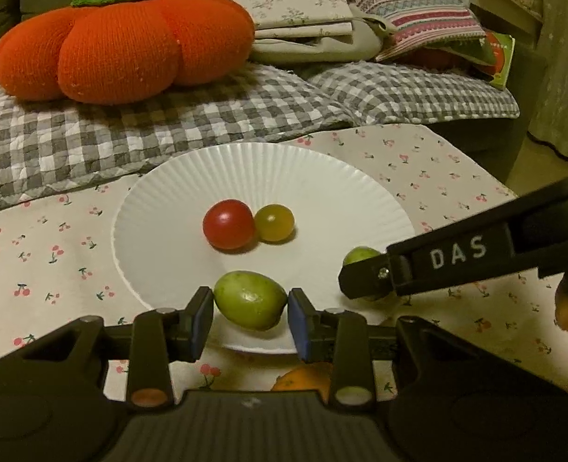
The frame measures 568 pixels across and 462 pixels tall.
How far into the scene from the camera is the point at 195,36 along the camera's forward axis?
0.315m

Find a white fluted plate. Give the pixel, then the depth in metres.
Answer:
[172, 189], 0.267 metres

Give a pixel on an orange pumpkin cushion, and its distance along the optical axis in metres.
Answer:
[120, 45], 0.269 metres

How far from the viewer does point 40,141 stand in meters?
0.275

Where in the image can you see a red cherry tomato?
(229, 223)

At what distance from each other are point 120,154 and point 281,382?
261 mm

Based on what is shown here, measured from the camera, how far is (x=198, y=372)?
0.186 meters

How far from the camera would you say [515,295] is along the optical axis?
0.255 meters

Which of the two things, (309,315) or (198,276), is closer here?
(309,315)

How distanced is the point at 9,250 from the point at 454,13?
0.845 metres

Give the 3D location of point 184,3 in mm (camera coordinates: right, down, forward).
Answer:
(-110, -262, 326)

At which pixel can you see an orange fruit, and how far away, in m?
(302, 381), 0.160 m

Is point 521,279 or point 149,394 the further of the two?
point 521,279

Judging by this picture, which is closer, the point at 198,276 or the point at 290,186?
the point at 198,276

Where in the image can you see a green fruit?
(249, 300)

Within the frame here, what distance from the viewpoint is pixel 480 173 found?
0.392 metres

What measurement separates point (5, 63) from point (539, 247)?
435 mm

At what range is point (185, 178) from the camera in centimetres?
28.0

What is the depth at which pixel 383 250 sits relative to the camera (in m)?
0.245

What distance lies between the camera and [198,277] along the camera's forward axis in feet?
0.739

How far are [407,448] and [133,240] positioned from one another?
8.18 inches

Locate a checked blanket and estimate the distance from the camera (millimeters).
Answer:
(69, 134), 290 millimeters

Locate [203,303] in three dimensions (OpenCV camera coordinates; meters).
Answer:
(-0.031, 0.028, 0.130)
